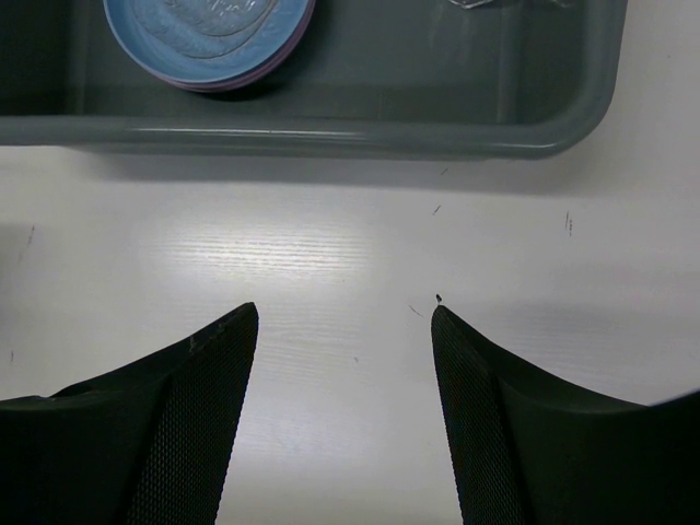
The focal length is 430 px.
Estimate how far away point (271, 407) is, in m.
0.42
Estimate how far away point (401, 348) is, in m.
0.40
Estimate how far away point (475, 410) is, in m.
0.10
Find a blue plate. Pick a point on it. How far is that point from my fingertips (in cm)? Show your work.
Where the fingertips would meet: pixel (342, 314), depth ≈ 14.9 cm
Blue plate: pixel (193, 43), depth ≈ 40.4 cm
Ahead = object depth - fingertip depth = 40.4 - 14.9 = 25.5 cm
Right of the fingertips ≈ -15.2 cm
Down from the fingertips ≈ -22.4 cm
Distance = √(ahead² + right² + down²) = √(25.5² + (-15.2)² + (-22.4)²) = 37.2 cm
